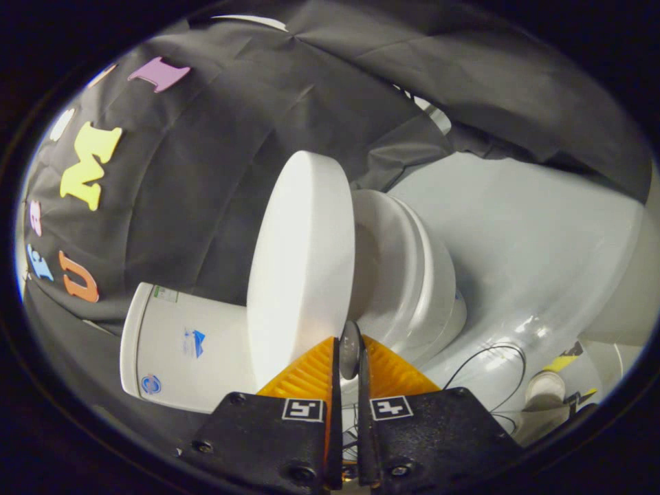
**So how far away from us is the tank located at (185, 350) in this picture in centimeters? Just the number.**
36.6

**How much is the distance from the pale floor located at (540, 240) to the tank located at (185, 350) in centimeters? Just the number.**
87.3

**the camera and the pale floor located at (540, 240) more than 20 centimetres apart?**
yes

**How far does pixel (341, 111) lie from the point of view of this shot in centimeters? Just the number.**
64.7

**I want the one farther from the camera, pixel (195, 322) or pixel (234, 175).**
pixel (234, 175)

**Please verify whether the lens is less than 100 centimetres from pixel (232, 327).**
yes

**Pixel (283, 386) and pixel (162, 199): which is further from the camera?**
pixel (162, 199)

